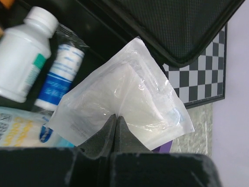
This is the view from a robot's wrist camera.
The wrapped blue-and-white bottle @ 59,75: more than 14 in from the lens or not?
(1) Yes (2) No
(2)
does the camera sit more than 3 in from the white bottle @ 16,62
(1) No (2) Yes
(2)
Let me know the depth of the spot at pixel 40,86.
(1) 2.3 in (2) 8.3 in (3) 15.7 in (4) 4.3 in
(2)
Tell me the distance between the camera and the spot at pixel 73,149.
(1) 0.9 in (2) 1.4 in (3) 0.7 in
(2)
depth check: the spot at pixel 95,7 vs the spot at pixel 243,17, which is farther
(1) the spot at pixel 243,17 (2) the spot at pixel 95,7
(1)
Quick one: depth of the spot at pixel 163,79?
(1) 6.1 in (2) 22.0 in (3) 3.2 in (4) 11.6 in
(1)
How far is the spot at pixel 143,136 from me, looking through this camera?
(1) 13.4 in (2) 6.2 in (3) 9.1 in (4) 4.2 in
(2)
